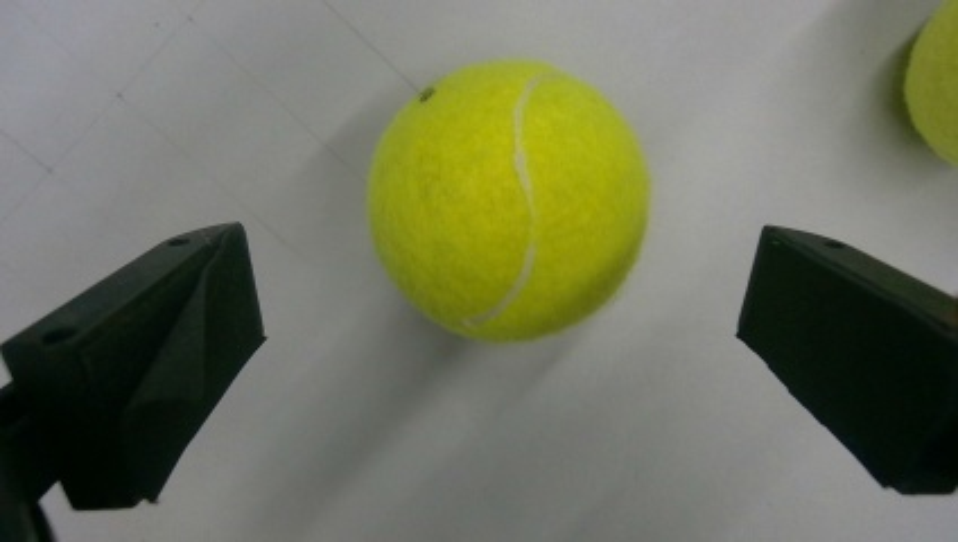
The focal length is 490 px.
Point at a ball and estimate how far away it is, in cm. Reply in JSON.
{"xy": [509, 202], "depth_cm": 9.3}
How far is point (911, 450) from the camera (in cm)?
6.2
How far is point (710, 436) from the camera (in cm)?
17.1
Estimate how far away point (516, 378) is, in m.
0.16
